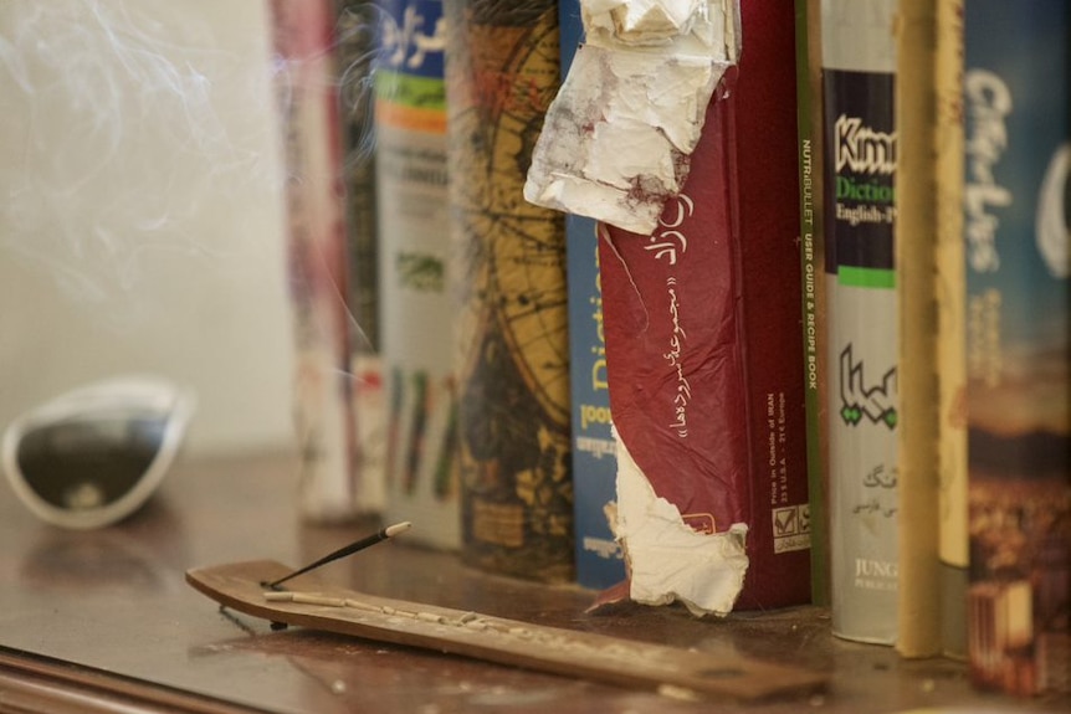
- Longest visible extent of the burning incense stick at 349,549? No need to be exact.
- I'd guess 2 in.
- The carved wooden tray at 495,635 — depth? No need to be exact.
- The carved wooden tray at 495,635 sits about 31 in away.
